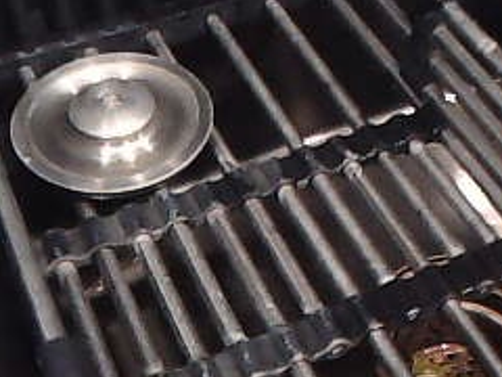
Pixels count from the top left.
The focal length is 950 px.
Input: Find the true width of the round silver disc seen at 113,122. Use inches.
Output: 3.4 inches.
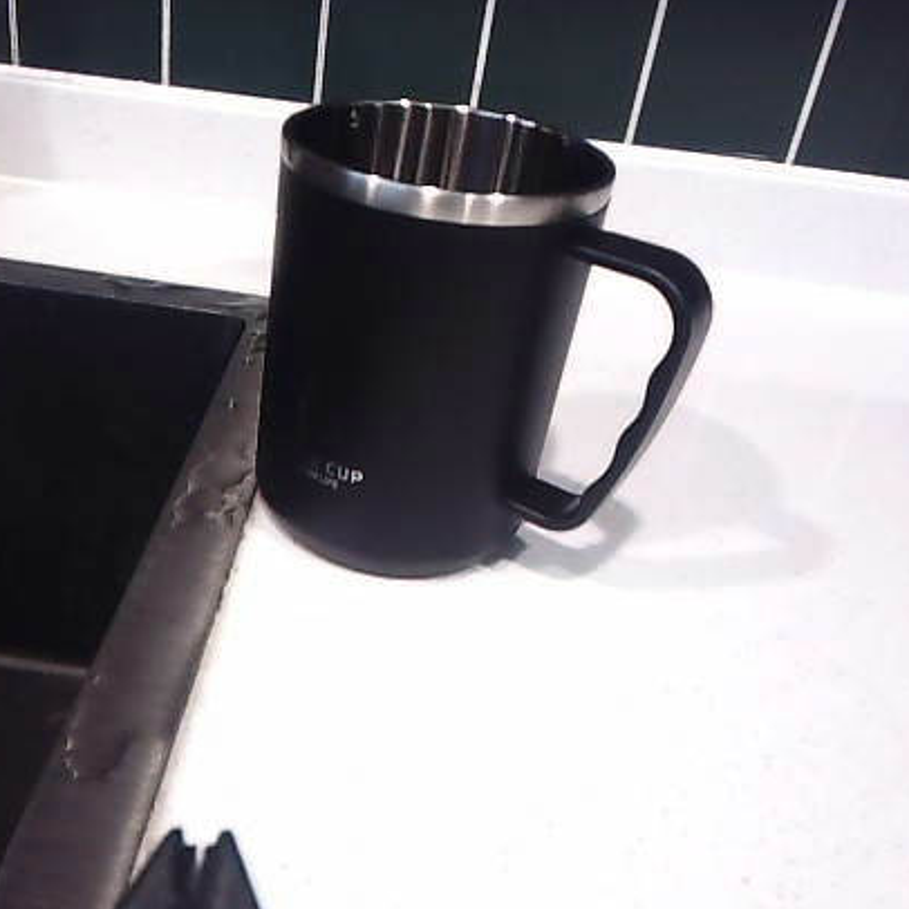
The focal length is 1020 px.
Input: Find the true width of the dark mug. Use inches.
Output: 4.2 inches.
